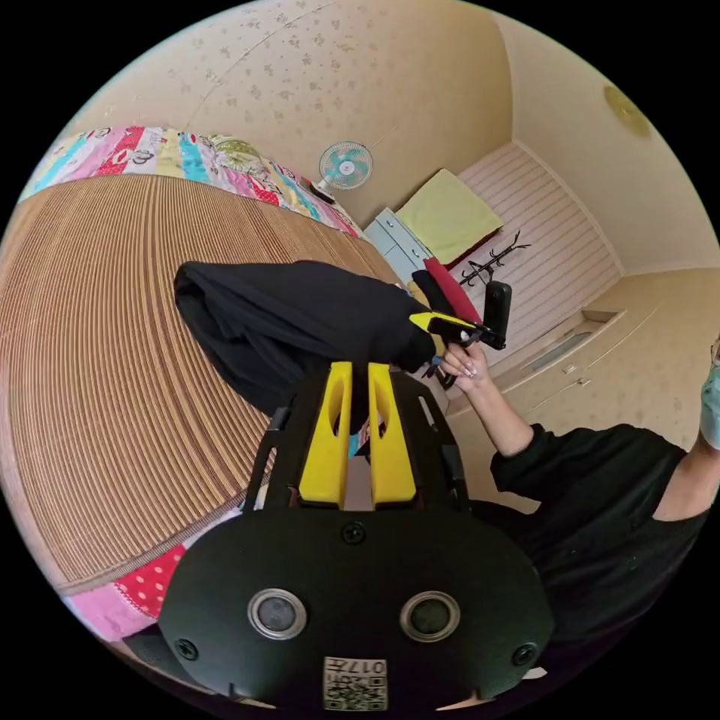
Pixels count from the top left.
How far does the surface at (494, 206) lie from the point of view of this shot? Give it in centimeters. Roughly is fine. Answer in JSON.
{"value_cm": 183}
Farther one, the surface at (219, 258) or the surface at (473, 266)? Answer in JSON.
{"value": "surface at (473, 266)"}
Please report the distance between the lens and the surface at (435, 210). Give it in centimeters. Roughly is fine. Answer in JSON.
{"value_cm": 190}
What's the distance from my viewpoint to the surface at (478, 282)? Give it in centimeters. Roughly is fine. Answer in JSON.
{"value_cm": 216}
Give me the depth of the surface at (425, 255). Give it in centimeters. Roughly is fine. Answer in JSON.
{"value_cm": 198}
